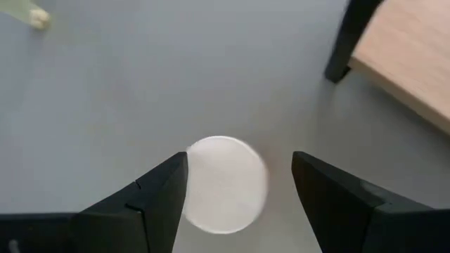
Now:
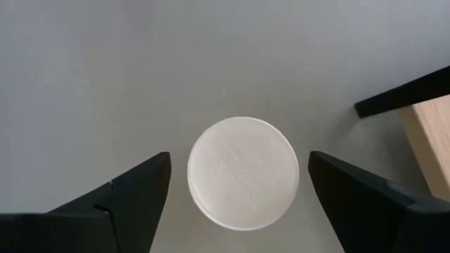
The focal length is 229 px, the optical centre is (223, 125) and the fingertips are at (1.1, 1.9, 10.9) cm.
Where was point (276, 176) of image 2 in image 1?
[247, 186]
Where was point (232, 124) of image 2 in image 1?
[202, 144]
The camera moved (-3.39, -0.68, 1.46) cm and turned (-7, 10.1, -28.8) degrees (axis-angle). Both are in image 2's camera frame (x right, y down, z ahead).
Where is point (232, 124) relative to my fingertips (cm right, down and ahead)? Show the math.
Match in image 1: (202, 144)
Lens distortion: small
With the camera's turn undone = (202, 144) rotated by (7, -10.1, 28.8) degrees = (162, 94)
Disparity in x = 162 - 232 = -70 px
Pixels from centre = 162 - 223 = -61 px
Depth = (focal length * move right - pixels from centre * move ahead) / disparity = (229 * (-3.39) - (-61) * 1.46) / (-70) = (-776.31 - (-89.06)) / (-70) = -687.25 / (-70) = 9.8 cm
Right of the camera = (x - centre x) * depth / focal length = (232 - 223) * 9.8 / 229 = 0.4 cm
Down from the camera = (y - centre y) * depth / focal length = (124 - 125) * 9.8 / 229 = 0.0 cm
From the fingertips = (right, down, depth) - fingertips = (0.4, 0.0, 9.8) - (1.1, 1.9, 10.9) = (-0.7, -1.9, -1.1) cm
Between the fingers? no
